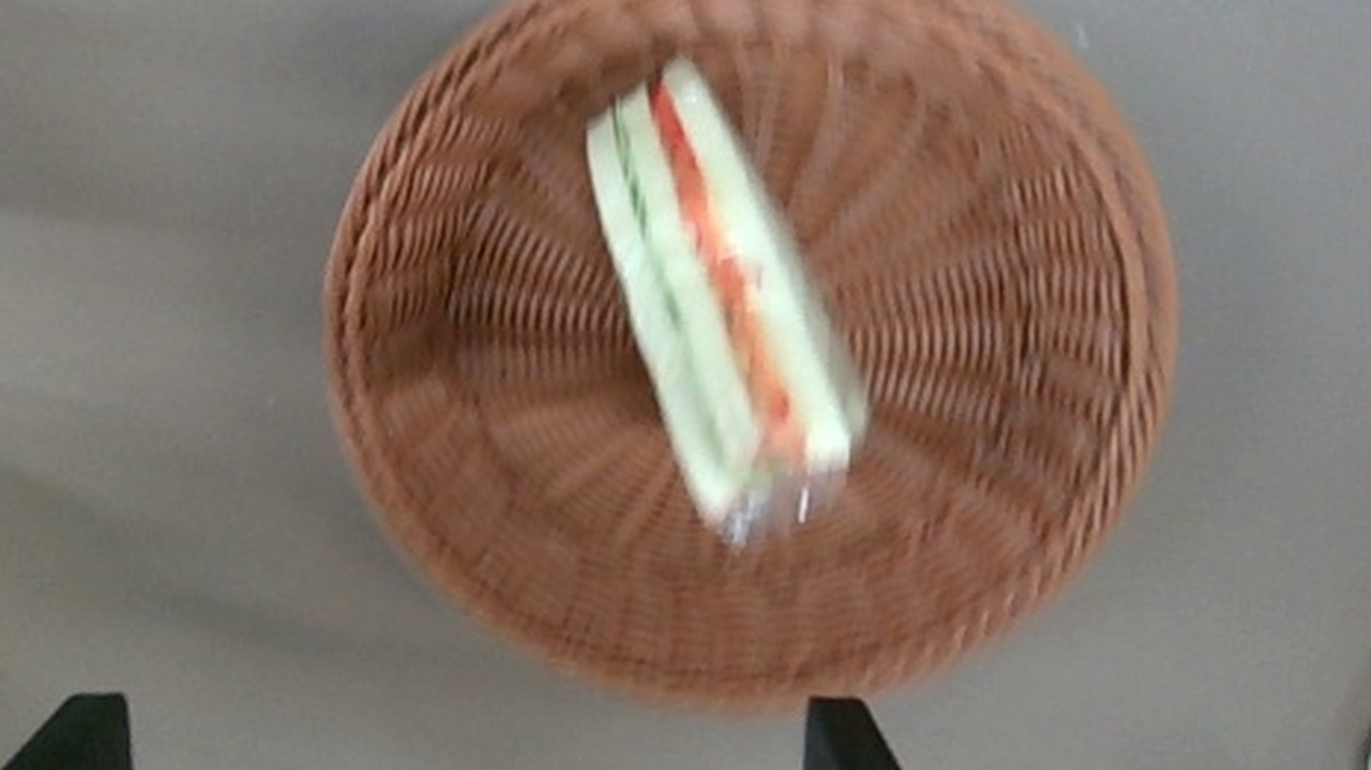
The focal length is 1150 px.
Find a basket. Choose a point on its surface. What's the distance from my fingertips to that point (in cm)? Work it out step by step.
Where the fingertips would meet: at (477, 712), depth ~ 16.3 cm
Basket: at (956, 175), depth ~ 40.7 cm
Ahead = object depth - fingertip depth = 40.7 - 16.3 = 24.4 cm
Right of the fingertips ~ 15.3 cm
Down from the fingertips ~ -11.3 cm
Straight-line distance = sqrt(ahead**2 + right**2 + down**2) = sqrt(24.4**2 + 15.3**2 + (-11.3)**2) = 30.9 cm
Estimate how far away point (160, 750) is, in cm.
55.7
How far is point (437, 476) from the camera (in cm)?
45.2
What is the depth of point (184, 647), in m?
0.53
